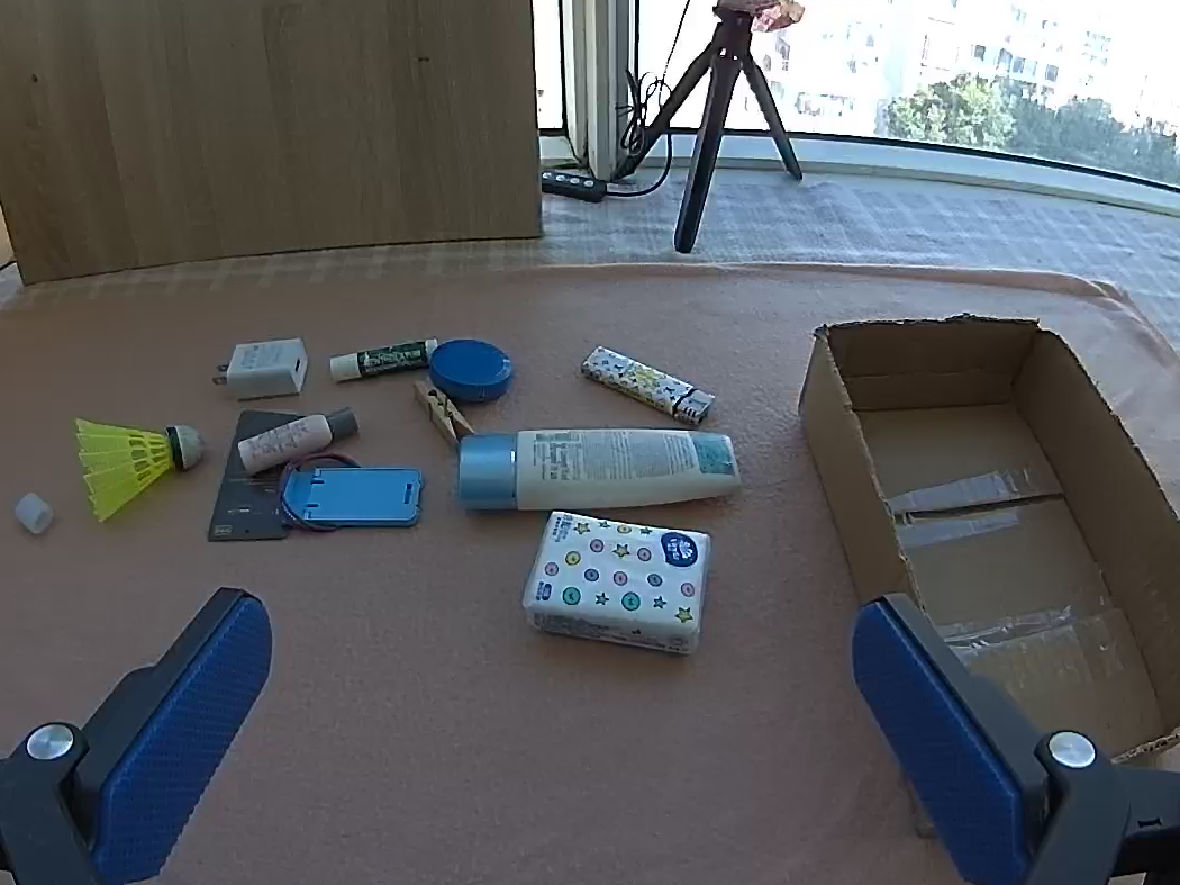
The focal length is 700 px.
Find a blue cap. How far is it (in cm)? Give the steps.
Position in the image: (464, 369)
Edges: (429, 371), (511, 371)
Size in pixels = 511 - 429 = 82 px
Physical size ≈ 5.0 cm
Depth = focal length * physical size / size in pixels = 700 * 5.0 / 82 = 42.7 cm
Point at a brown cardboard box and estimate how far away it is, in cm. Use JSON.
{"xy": [989, 490], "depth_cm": 34.5}
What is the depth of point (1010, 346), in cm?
37.0
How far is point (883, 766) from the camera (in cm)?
24.8
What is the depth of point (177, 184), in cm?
52.9
